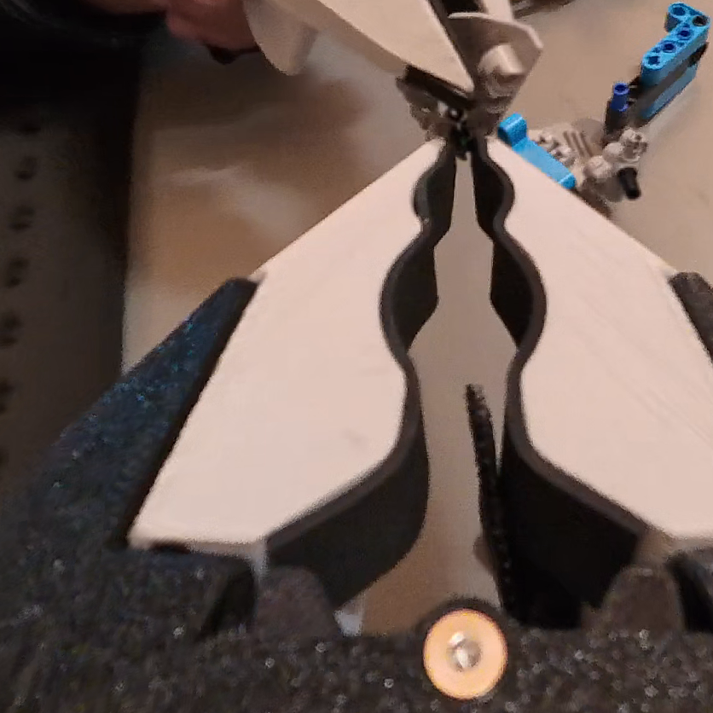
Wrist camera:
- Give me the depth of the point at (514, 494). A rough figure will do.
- 8 cm
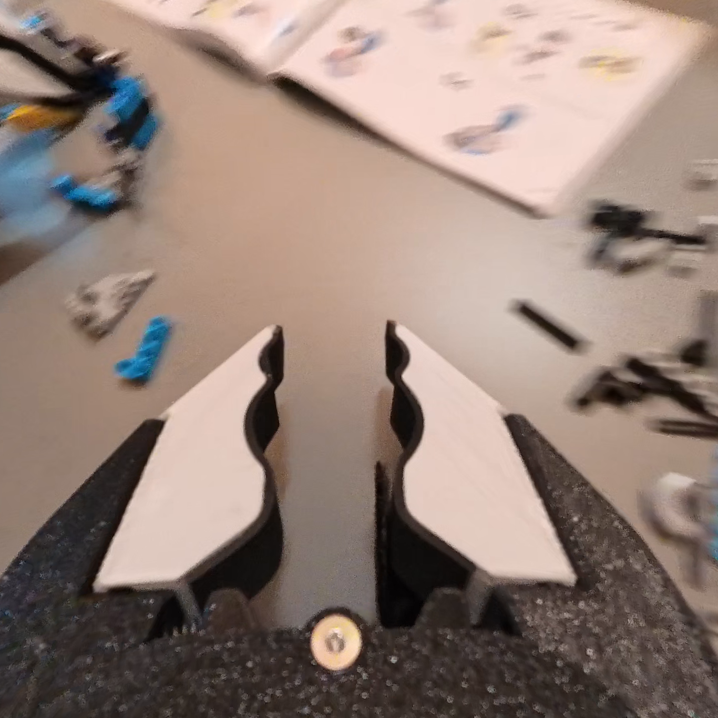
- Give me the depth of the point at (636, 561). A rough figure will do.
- 7 cm
